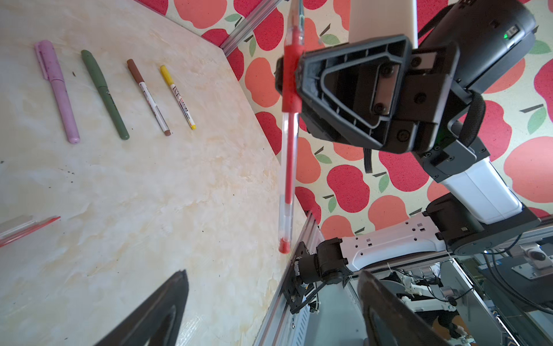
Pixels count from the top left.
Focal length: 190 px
Relative to the hand, does the dark green pen at pixel (93, 67) fall on the left or right?
Answer:
Left.
Where do I need to move, side to side and up and down, to be pointing at the pink pen at pixel (45, 51)?
Answer:
Left by 29cm, up by 10cm.
Sideways and up-down adjustment to point the claw at the red pen at pixel (294, 48)?
Answer:
Right by 1cm, up by 9cm.
In camera terms, does the TCP go up or down to point at the dark green pen at pixel (93, 67)?
Answer:
Up.
